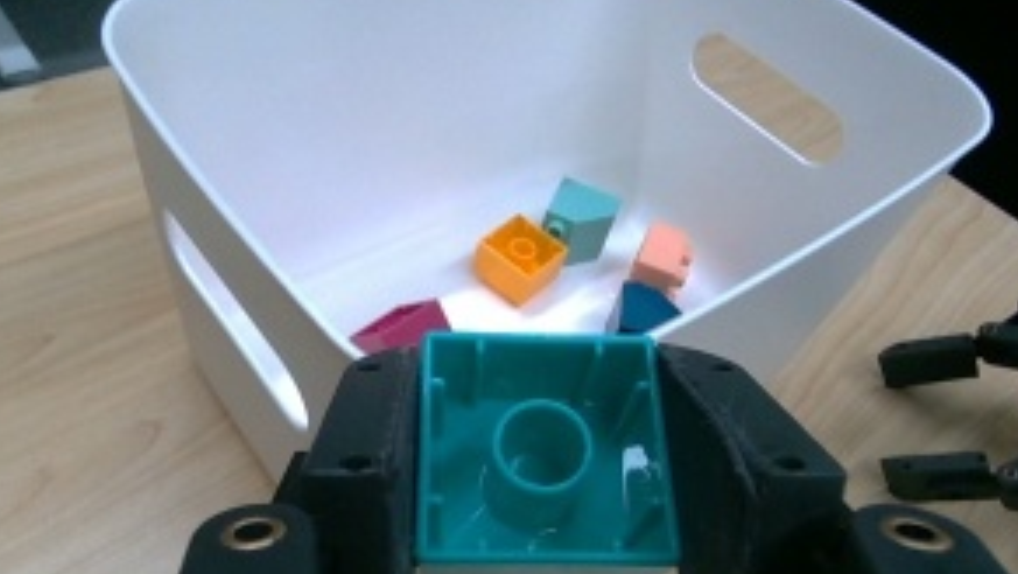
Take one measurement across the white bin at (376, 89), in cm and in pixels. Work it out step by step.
True size: about 28.2 cm
Edge pixels: (163, 235), (967, 80)
Apparent size = sqrt((967 - 163)^2 + (235 - 80)^2) = 819 px
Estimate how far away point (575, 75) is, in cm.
37.1
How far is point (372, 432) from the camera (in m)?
0.08
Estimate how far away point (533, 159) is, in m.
0.40
